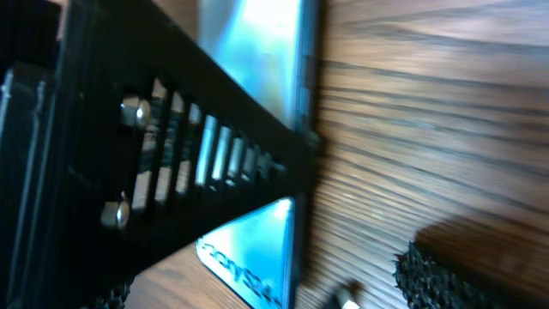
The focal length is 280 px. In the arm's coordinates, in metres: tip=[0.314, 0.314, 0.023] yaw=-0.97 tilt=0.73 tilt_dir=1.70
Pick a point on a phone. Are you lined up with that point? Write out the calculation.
Phone: pixel (256, 33)
Spot straight below the gripper: (321, 225)
Gap right in the image ≈ -0.038 m
Gap up in the image ≈ 0.088 m
Image right, in the arm's axes = (cos(yaw), sin(yaw)) = (cos(-0.97), sin(-0.97)) = (0.565, -0.825)
Image up, in the arm's axes = (-sin(yaw), cos(yaw)) = (0.825, 0.565)
Move = gap right × image right + gap up × image up = -0.038 × (0.565, -0.825) + 0.088 × (0.825, 0.565) = (0.051, 0.081) m
New position = tip + move = (0.314, 0.314) + (0.051, 0.081) = (0.365, 0.395) m
Distance to move = √(0.051² + 0.081²) = 0.096 m
Lined up (within 0.02 m)? 0.096 ≥ 0.02, so no
